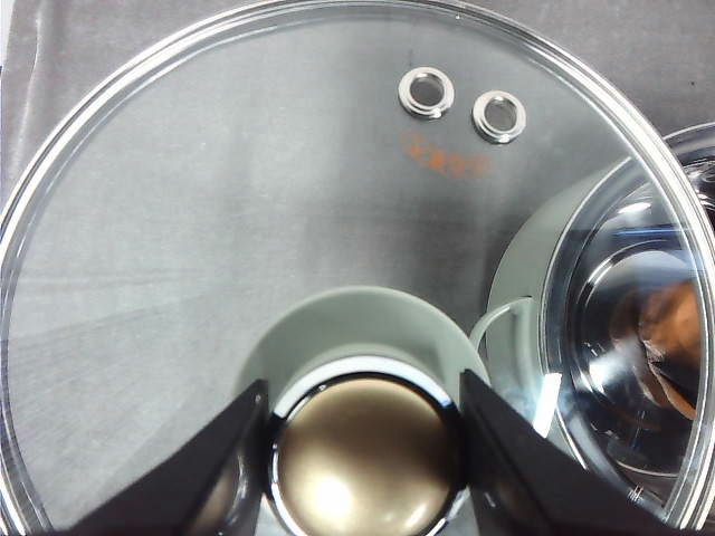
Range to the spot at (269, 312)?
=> 41.9 cm.
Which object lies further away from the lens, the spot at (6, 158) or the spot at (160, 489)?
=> The spot at (6, 158).
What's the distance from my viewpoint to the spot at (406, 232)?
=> 42.5 cm.
